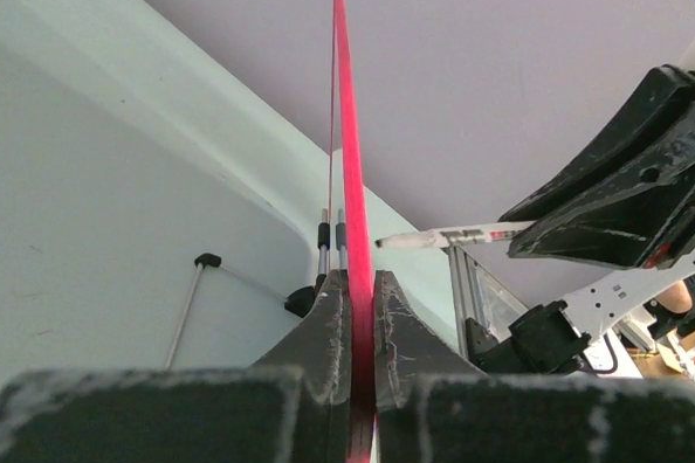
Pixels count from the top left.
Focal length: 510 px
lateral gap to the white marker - right by 34 mm
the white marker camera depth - 259 mm
